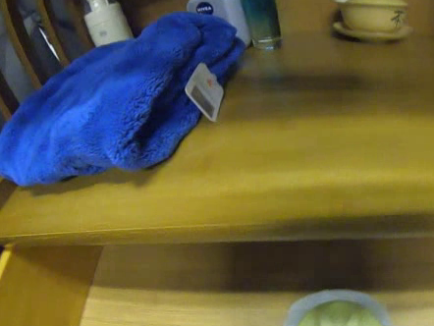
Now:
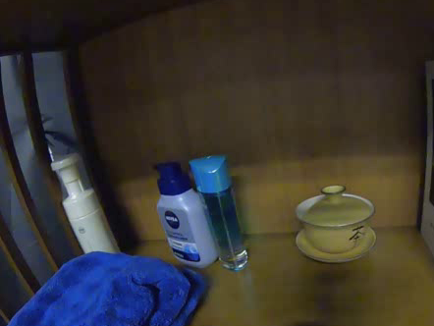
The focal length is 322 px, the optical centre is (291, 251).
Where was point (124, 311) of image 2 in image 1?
[167, 38]
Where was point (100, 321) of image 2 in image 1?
[140, 43]
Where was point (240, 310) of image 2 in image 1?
[285, 72]
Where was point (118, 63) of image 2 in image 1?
out of view
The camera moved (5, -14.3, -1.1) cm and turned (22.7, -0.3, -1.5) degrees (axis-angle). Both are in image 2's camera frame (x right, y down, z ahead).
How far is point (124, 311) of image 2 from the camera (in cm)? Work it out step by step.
In image 1: (167, 38)
Lens distortion: too large to triangulate
Estimated depth: about 21.5 cm
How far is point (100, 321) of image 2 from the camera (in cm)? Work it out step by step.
In image 1: (140, 43)
Lens distortion: too large to triangulate
Estimated depth: about 20.4 cm
